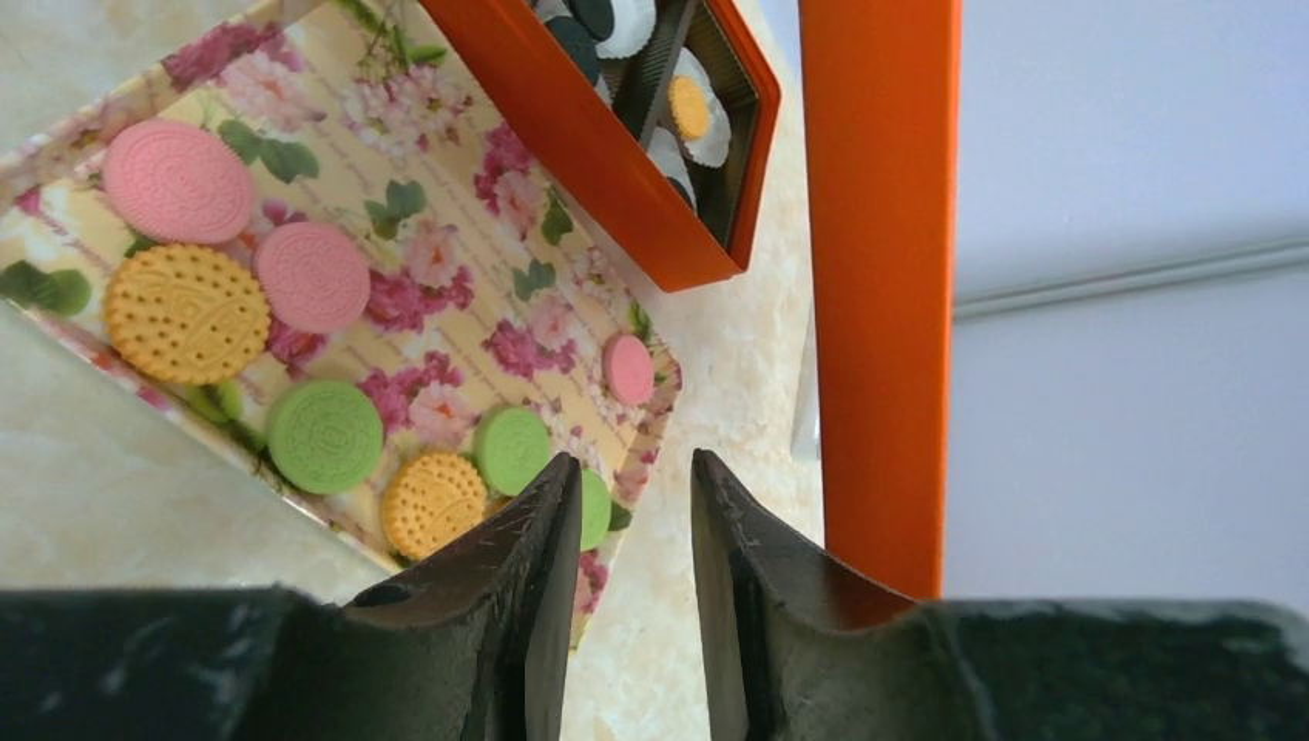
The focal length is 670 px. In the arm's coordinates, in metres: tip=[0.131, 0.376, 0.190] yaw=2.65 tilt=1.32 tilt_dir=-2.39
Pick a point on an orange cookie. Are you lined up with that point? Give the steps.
Orange cookie: pixel (184, 297)
Spot straight below the gripper: (299, 505)
Error right in the image: about -0.050 m
Error up in the image: about 0.065 m
Image right, in the arm's axes = (cos(yaw), sin(yaw)) = (cos(2.65), sin(2.65)) = (-0.882, 0.472)
Image up, in the arm's axes = (-sin(yaw), cos(yaw)) = (-0.472, -0.882)
Move = error right * image right + error up * image up = -0.050 * (-0.882, 0.472) + 0.065 * (-0.472, -0.882) = (0.013, -0.081) m
Goal = tip + move = (0.131, 0.376) + (0.013, -0.081) = (0.144, 0.295) m
Distance to move = sqrt(0.013^2 + (-0.081)^2) = 0.082 m
Lined up (within 0.02 m)? 0.082 >= 0.02, so no
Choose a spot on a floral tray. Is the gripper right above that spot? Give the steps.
Floral tray: pixel (329, 85)
Spot straight below the gripper: (299, 505)
Error right in the image: about -0.013 m (measured parallel to the ground, though from here the point appears right of the landing spot)
Error up in the image: about 0.178 m
Image right, in the arm's axes = (cos(yaw), sin(yaw)) = (cos(2.65), sin(2.65)) = (-0.882, 0.472)
Image up, in the arm's axes = (-sin(yaw), cos(yaw)) = (-0.472, -0.882)
Move = error right * image right + error up * image up = -0.013 * (-0.882, 0.472) + 0.178 * (-0.472, -0.882) = (-0.073, -0.163) m
Goal = tip + move = (0.131, 0.376) + (-0.073, -0.163) = (0.058, 0.213) m
Distance to move = sqrt((-0.073)^2 + (-0.163)^2) = 0.179 m
Lined up (within 0.02 m)? 0.179 >= 0.02, so no
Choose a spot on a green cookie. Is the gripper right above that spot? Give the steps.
Green cookie: pixel (324, 420)
Spot straight below the gripper: (299, 505)
Error right in the image: about 0.005 m
Error up in the image: about 0.033 m
Image right, in the arm's axes = (cos(yaw), sin(yaw)) = (cos(2.65), sin(2.65)) = (-0.882, 0.472)
Image up, in the arm's axes = (-sin(yaw), cos(yaw)) = (-0.472, -0.882)
Move = error right * image right + error up * image up = 0.005 * (-0.882, 0.472) + 0.033 * (-0.472, -0.882) = (-0.020, -0.027) m
Goal = tip + move = (0.131, 0.376) + (-0.020, -0.027) = (0.111, 0.349) m
Distance to move = sqrt((-0.020)^2 + (-0.027)^2) = 0.034 m
Lined up (within 0.02 m)? 0.034 >= 0.02, so no
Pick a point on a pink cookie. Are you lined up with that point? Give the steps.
Pink cookie: pixel (179, 186)
Spot straight below the gripper: (299, 505)
Error right in the image: about -0.058 m
Error up in the image: about 0.105 m
Image right, in the arm's axes = (cos(yaw), sin(yaw)) = (cos(2.65), sin(2.65)) = (-0.882, 0.472)
Image up, in the arm's axes = (-sin(yaw), cos(yaw)) = (-0.472, -0.882)
Move = error right * image right + error up * image up = -0.058 * (-0.882, 0.472) + 0.105 * (-0.472, -0.882) = (0.002, -0.120) m
Goal = tip + move = (0.131, 0.376) + (0.002, -0.120) = (0.133, 0.256) m
Distance to move = sqrt(0.002^2 + (-0.120)^2) = 0.120 m
Lined up (within 0.02 m)? 0.120 >= 0.02, so no
